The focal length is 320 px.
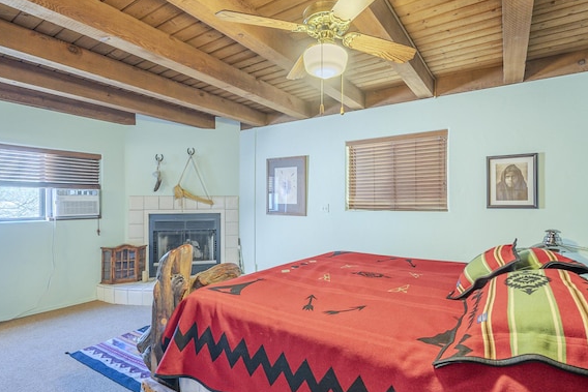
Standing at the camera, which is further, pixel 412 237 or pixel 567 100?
pixel 412 237

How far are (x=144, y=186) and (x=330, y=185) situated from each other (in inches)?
99.9

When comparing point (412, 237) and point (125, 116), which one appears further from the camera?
point (125, 116)

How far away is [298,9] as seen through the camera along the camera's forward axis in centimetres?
204

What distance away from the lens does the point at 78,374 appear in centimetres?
237

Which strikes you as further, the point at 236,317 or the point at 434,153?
the point at 434,153

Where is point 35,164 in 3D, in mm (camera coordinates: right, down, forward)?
(-2894, -346, 3742)

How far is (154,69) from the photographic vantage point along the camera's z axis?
10.0ft

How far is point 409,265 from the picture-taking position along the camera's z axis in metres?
2.40

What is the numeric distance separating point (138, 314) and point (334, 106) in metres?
3.27

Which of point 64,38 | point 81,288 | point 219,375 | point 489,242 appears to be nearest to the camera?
point 219,375

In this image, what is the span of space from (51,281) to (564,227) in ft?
17.3

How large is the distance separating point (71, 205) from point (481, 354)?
4.47 metres

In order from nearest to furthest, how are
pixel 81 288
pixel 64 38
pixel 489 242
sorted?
pixel 64 38, pixel 489 242, pixel 81 288

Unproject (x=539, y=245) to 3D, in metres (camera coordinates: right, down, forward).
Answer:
(2.04, 0.41, 2.57)

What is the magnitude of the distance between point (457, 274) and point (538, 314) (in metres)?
1.21

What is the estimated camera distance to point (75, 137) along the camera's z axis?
4.01 metres

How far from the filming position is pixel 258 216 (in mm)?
4561

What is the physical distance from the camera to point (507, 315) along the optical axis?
97 cm

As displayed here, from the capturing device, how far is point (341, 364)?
3.57ft

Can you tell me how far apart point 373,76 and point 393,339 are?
2714 mm

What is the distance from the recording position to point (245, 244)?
466cm

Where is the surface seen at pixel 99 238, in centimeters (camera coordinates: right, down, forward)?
(-248, 55, 422)
